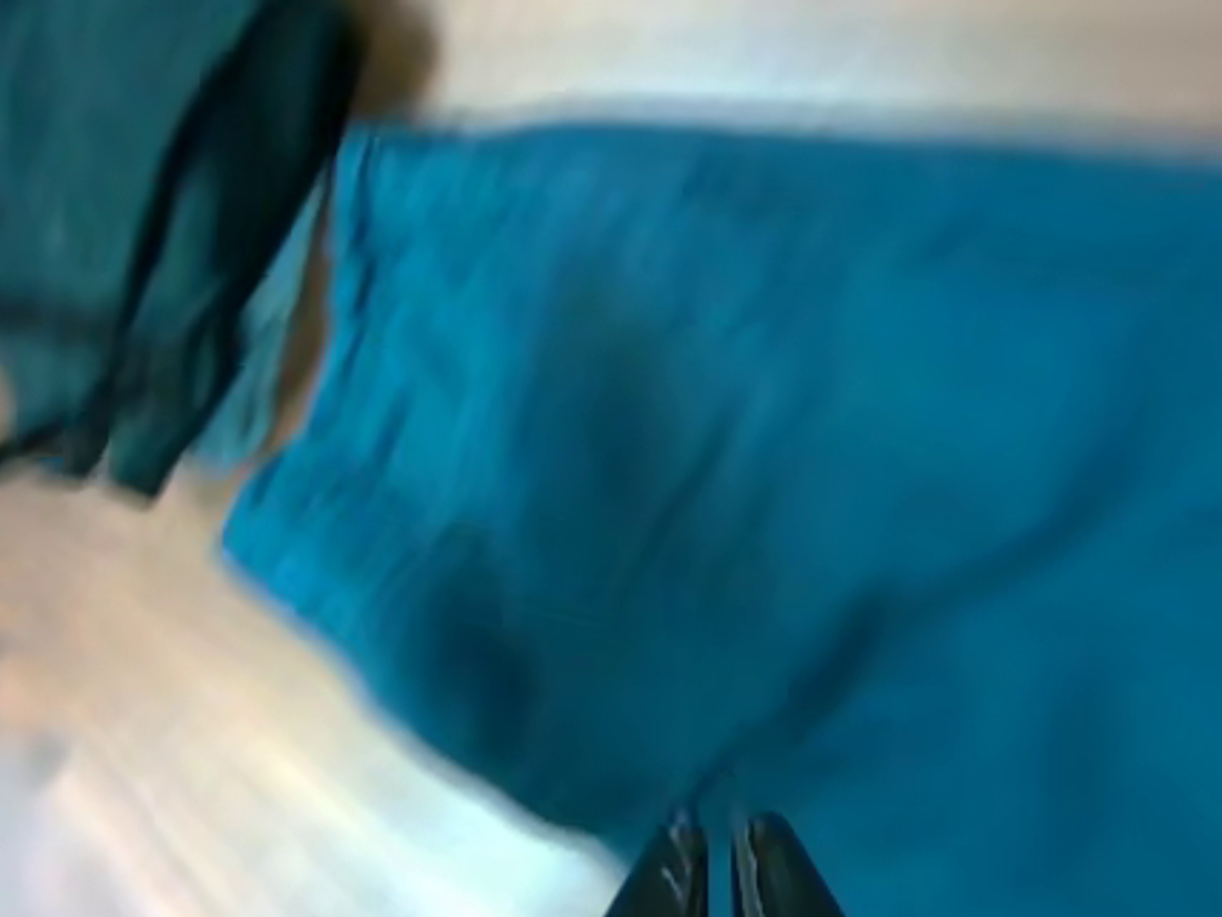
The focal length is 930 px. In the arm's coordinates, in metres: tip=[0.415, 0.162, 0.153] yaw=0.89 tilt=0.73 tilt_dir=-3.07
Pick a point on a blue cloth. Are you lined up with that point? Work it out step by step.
Blue cloth: at (1120, 515)
Spot straight below the gripper: (1077, 695)
Offset right in the image ≈ 0.011 m
Offset up in the image ≈ 0.045 m
Image right, in the arm's axes = (cos(yaw), sin(yaw)) = (cos(0.89), sin(0.89)) = (0.629, 0.777)
Image up, in the arm's axes = (-sin(yaw), cos(yaw)) = (-0.777, 0.629)
Move = offset right · image right + offset up · image up = 0.011 · (0.629, 0.777) + 0.045 · (-0.777, 0.629) = (-0.028, 0.037) m
Goal = tip + move = (0.415, 0.162) + (-0.028, 0.037) = (0.387, 0.199) m
Length of the move = √((-0.028)² + 0.037²) = 0.046 m
Lined up (within 0.02 m)? 0.046 ≥ 0.02, so no
